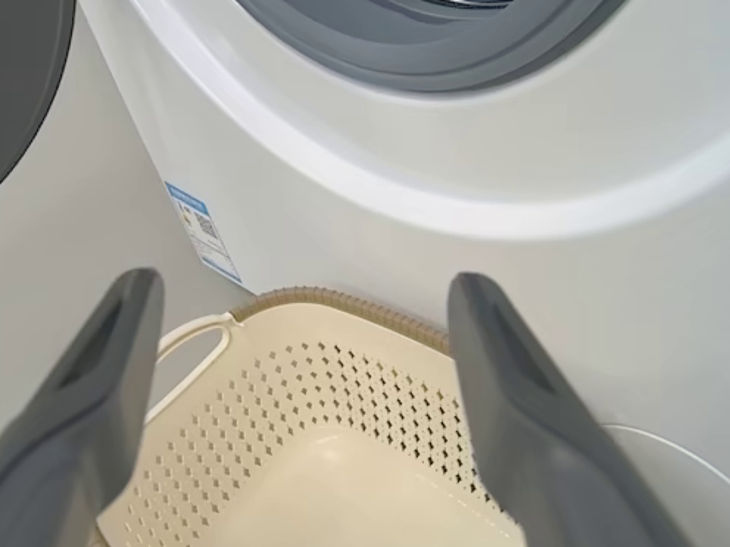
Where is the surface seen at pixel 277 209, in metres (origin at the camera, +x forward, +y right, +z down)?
(0.517, -0.062, -0.045)

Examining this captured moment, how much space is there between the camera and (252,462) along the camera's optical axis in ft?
1.821

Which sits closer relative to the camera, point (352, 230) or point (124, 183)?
point (352, 230)

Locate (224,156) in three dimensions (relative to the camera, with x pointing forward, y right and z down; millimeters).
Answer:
(519, -102, -85)

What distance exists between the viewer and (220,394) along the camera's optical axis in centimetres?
51.5

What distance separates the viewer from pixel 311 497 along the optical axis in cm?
55.5

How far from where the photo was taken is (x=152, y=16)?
456mm

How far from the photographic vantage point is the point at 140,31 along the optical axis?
0.484 meters

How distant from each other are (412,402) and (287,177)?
0.555 ft

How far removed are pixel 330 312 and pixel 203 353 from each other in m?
0.094

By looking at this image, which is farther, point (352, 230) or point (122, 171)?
point (122, 171)

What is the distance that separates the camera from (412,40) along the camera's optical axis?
0.359 meters

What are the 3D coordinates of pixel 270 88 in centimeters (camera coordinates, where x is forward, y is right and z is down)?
(44.5, -5.9, -11.7)

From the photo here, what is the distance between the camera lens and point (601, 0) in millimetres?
262

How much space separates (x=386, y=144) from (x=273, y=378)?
0.215 metres

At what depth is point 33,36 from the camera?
0.431 meters

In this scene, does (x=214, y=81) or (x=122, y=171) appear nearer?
(x=214, y=81)

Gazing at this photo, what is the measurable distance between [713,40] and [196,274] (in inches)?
22.63

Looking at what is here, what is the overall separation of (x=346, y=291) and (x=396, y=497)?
151 mm

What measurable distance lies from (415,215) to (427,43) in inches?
4.09

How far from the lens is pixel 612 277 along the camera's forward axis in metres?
0.334
